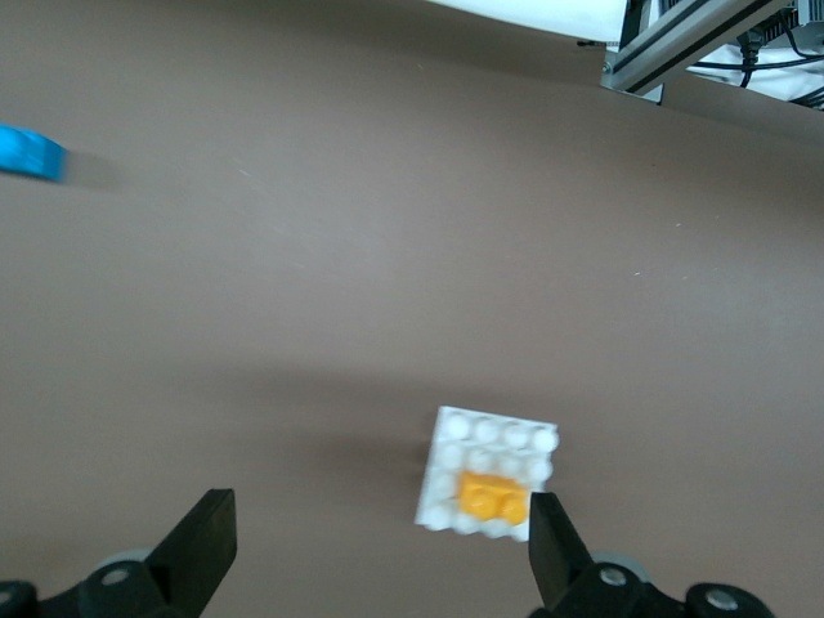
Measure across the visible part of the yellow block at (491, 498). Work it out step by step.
True span: about 4.4 cm
Opposite edges: (488, 520), (495, 476)
Apparent span = sqrt((495 - 488)^2 + (520 - 476)^2) = 45 px
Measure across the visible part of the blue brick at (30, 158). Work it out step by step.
True span: about 3.8 cm
Opposite edges: (27, 175), (37, 133)
Apparent span = sqrt((37 - 27)^2 + (175 - 133)^2) = 43 px
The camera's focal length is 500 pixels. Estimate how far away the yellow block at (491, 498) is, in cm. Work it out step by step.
Distance from the camera = focal length * true span / apparent span = 500 * 4.4 / 45 = 48.9 cm
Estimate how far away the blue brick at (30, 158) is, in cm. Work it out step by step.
Distance from the camera = focal length * true span / apparent span = 500 * 3.8 / 43 = 44.2 cm
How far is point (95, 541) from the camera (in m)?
0.48
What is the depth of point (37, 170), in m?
0.43
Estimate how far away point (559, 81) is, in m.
0.52
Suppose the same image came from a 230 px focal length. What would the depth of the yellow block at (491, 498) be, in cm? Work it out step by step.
Distance from the camera = focal length * true span / apparent span = 230 * 4.4 / 45 = 22.5 cm
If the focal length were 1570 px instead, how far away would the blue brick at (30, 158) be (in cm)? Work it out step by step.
Distance from the camera = focal length * true span / apparent span = 1570 * 3.8 / 43 = 138.7 cm
